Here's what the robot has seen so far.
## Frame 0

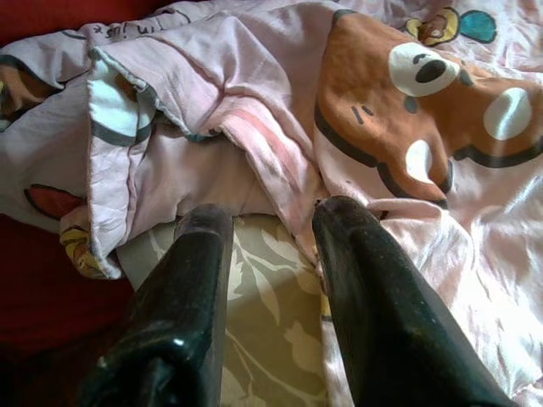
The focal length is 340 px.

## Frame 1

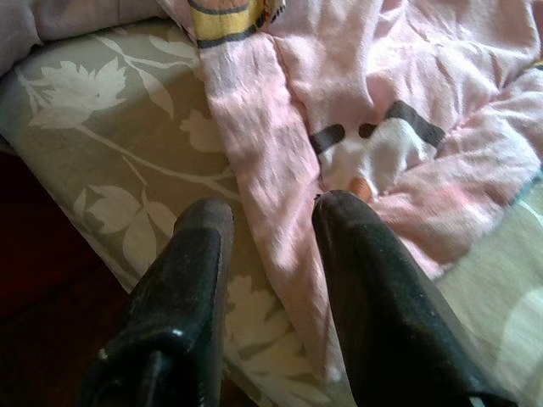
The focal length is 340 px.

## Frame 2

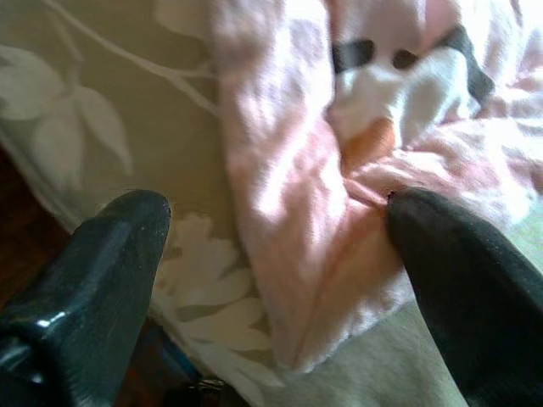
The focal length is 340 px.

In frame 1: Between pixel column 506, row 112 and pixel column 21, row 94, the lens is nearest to pixel column 506, row 112.
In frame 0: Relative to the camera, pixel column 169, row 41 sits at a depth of 0.275 metres.
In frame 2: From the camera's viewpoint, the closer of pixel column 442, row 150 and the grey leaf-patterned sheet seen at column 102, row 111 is pixel column 442, row 150.
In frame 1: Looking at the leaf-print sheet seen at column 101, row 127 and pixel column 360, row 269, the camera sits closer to pixel column 360, row 269.
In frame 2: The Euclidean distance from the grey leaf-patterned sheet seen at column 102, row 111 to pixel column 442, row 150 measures 0.121 metres.
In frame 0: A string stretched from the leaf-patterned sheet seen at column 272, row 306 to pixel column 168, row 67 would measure 0.210 metres.
